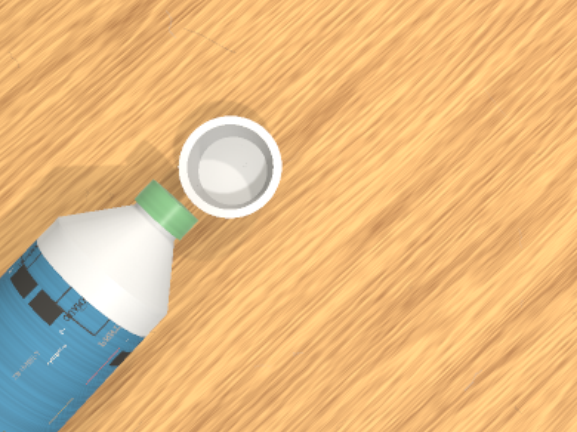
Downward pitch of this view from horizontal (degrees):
86°
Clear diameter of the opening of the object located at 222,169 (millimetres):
44 millimeters
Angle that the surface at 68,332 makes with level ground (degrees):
19°
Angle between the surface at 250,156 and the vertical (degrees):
89°
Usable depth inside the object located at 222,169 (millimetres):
17 millimeters
